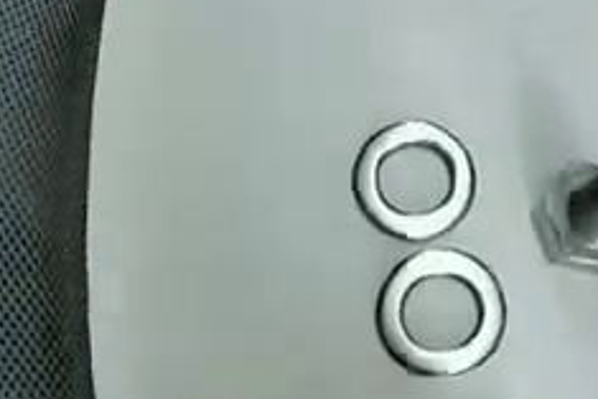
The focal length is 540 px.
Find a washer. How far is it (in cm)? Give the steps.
Pixel: (413, 227)
Edge pixels: (372, 139), (456, 223)
Size in the image = sqrt((456 - 372)**2 + (223 - 139)**2) = 119 px
Real size ~ 3.6 cm
Distance = focal length * real size / size in the image = 540 * 3.6 / 119 = 16.3 cm
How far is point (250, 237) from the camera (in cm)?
15.6
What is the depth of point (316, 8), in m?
0.180
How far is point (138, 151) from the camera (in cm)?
16.6
